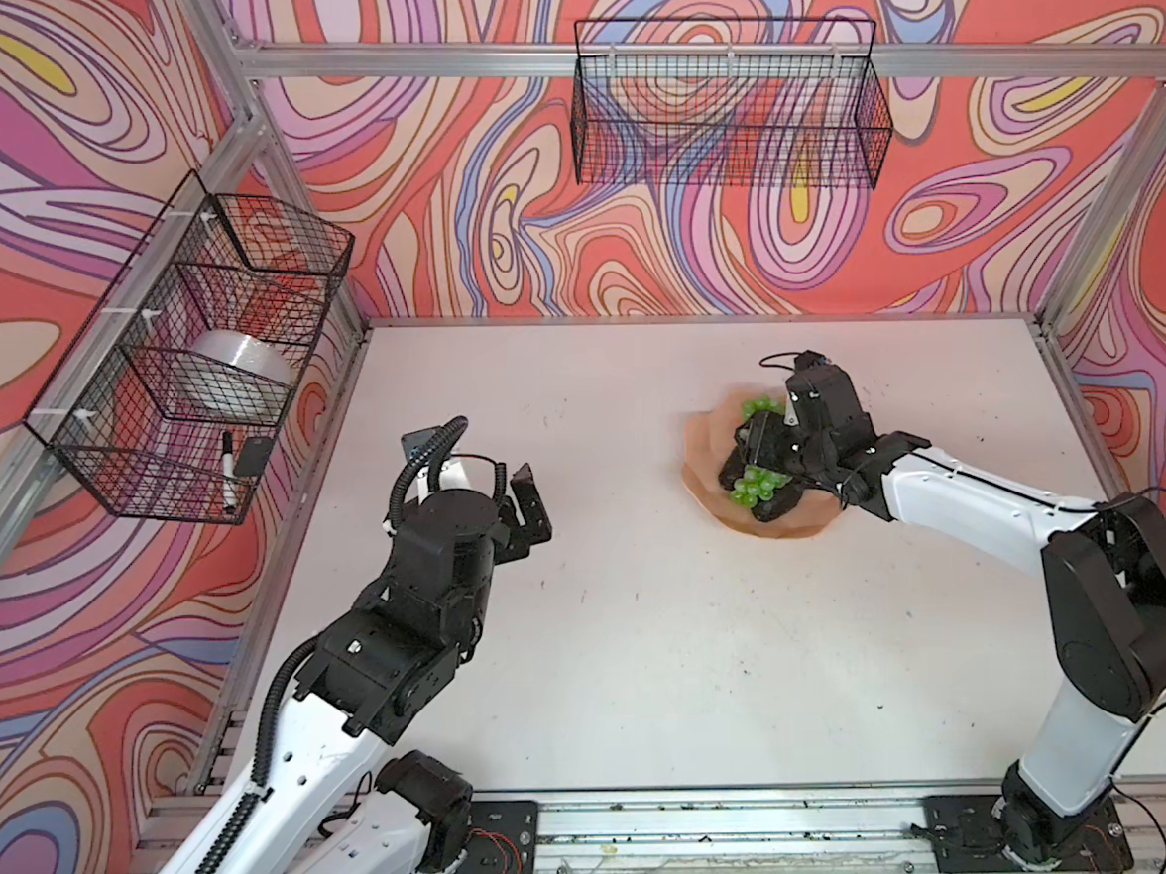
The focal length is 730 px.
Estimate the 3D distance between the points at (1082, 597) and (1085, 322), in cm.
86.1
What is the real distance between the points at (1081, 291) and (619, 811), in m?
1.054
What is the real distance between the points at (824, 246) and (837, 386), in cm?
51.7
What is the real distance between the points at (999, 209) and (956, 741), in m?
0.772
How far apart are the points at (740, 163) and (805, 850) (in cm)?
87.4
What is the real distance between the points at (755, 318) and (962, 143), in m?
0.424
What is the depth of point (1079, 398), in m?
1.205
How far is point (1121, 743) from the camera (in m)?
0.558
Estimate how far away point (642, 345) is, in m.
1.248
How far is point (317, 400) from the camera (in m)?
1.157
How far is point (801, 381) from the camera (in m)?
0.745
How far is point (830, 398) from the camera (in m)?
0.727
